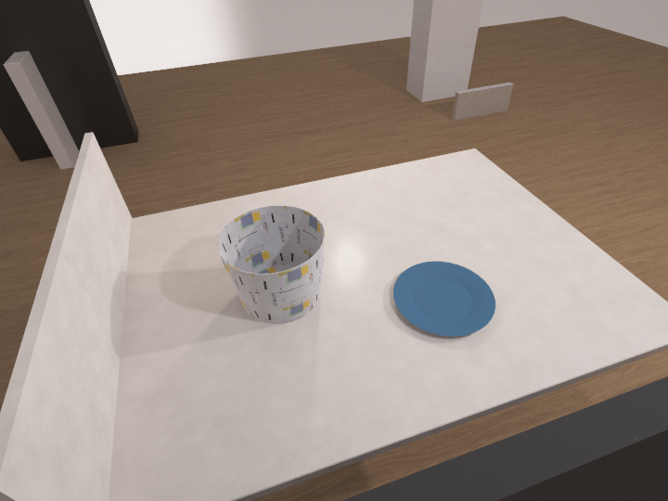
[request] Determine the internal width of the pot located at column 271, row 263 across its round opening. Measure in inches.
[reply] 9.4 in
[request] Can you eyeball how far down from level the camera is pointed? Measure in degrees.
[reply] 42 degrees
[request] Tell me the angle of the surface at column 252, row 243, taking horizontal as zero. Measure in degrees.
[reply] 84 degrees
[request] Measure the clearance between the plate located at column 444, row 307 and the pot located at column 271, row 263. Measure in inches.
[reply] 7.1 in
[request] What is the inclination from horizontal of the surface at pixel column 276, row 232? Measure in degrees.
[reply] 84 degrees
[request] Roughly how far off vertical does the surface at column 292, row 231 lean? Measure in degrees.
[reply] 6 degrees
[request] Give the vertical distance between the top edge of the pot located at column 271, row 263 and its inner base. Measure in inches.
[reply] 7.1 in
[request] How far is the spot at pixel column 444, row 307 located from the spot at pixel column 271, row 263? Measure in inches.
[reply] 18.4 in
